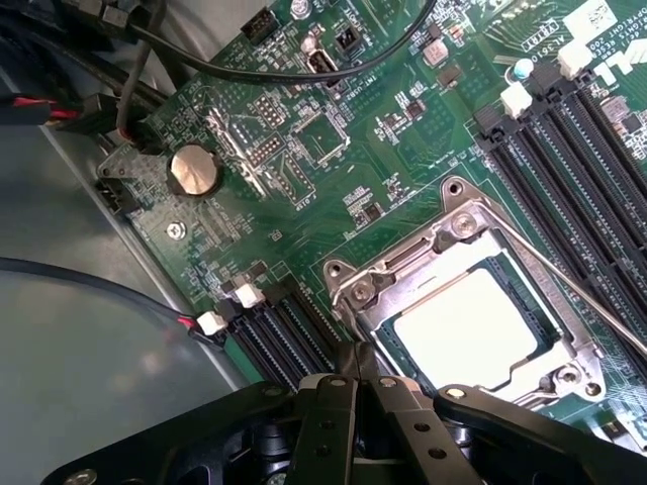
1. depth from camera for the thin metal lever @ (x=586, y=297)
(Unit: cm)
about 12.3 cm
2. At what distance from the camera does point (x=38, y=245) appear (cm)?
about 13.0 cm
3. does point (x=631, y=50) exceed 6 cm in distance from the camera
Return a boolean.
true
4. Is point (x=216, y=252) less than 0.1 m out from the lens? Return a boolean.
false
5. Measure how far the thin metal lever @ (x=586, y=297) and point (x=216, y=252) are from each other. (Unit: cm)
about 13.7 cm
